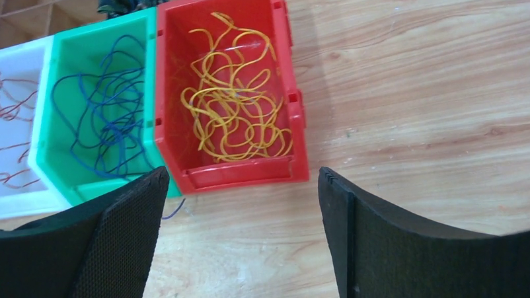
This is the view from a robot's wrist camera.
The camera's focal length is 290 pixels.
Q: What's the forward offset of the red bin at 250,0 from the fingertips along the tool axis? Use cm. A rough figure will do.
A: 19
